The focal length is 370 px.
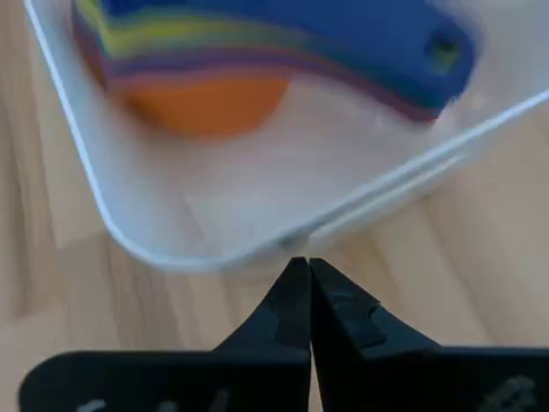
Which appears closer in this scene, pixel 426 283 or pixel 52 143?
pixel 426 283

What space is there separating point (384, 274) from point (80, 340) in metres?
0.13

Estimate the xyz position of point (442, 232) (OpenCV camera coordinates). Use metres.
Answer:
(0.071, 0.011, 0.156)

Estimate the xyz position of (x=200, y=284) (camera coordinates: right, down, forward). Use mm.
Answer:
(-32, 34, 158)

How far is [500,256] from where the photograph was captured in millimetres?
150

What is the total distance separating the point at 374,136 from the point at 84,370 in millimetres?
158

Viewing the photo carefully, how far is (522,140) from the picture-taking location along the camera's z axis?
0.544ft

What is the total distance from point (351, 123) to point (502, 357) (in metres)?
0.15

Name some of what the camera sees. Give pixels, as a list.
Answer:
- measuring cups (256, 57)

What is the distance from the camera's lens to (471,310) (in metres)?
0.14

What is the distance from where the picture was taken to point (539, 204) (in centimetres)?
15.6

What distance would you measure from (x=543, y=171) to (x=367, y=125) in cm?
7.8

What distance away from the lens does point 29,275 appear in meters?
0.17

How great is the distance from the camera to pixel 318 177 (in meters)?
0.17

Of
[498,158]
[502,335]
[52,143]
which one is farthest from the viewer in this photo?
[52,143]

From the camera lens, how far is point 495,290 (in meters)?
0.15

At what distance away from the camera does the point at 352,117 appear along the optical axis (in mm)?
174

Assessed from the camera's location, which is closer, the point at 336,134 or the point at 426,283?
the point at 426,283
